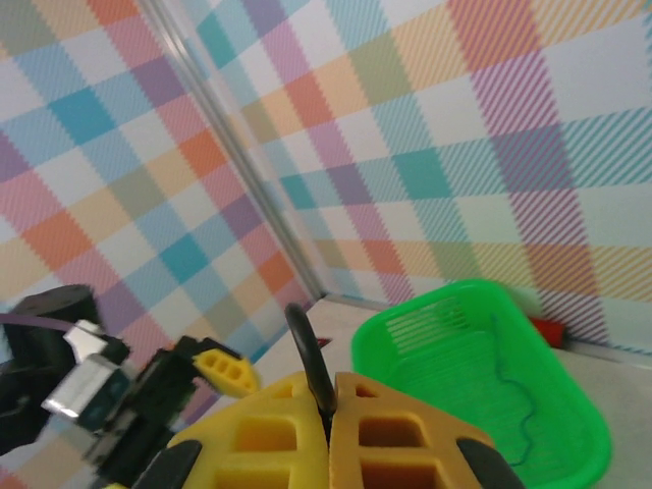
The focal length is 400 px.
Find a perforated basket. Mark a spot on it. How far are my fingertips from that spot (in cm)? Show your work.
Where the fingertips would meet: pixel (327, 396), depth ≈ 9.3 cm
Perforated basket: pixel (458, 346), depth ≈ 70.1 cm
Forward = object depth - fingertip depth = 70.1 - 9.3 = 60.8 cm
Right of the fingertips ≈ 24.0 cm
Down from the fingertips ≈ 14.2 cm
Distance = √(forward² + right² + down²) = √(60.8² + 24.0² + 14.2²) = 66.9 cm
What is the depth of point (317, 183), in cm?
85.7
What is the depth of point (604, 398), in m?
0.518
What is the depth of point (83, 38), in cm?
77.4
